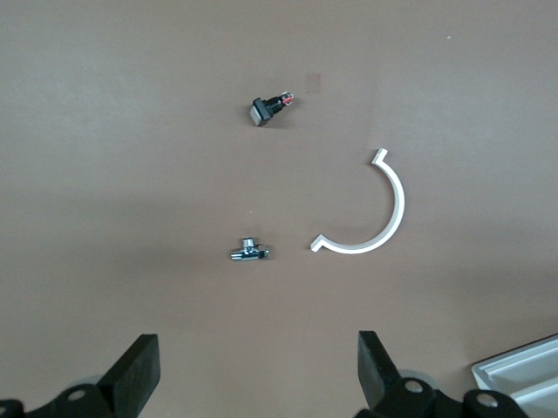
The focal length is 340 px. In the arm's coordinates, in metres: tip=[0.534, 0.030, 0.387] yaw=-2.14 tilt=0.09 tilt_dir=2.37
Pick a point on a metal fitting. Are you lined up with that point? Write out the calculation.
Metal fitting: at (250, 252)
Spot straight below the gripper: (280, 207)
Error right in the picture ≈ -0.048 m
Error up in the picture ≈ -0.071 m
Picture right, in the arm's axes = (cos(yaw), sin(yaw)) = (cos(-2.14), sin(-2.14)) = (-0.539, -0.842)
Picture up, in the arm's axes = (-sin(yaw), cos(yaw)) = (0.842, -0.539)
Move = error right × picture right + error up × picture up = -0.048 × (-0.539, -0.842) + (-0.071) × (0.842, -0.539) = (-0.034, 0.079) m
Target = tip + move = (0.534, 0.030) + (-0.034, 0.079) = (0.500, 0.109) m
Length of the move = √((-0.034)² + 0.079²) = 0.086 m
Lined up (within 0.02 m)? 0.086 ≥ 0.02, so no
